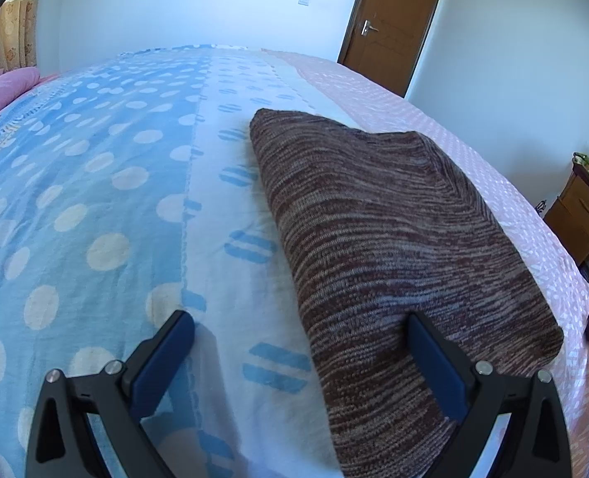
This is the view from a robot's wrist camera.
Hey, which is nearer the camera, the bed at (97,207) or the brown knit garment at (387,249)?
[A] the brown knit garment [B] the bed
[A] the brown knit garment
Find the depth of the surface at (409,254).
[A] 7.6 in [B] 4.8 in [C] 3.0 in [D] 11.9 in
[B] 4.8 in
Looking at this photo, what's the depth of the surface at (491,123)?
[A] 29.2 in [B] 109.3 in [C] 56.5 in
[C] 56.5 in
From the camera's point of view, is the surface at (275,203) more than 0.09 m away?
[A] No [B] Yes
[B] Yes
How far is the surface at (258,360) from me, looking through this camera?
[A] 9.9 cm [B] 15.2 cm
[A] 9.9 cm
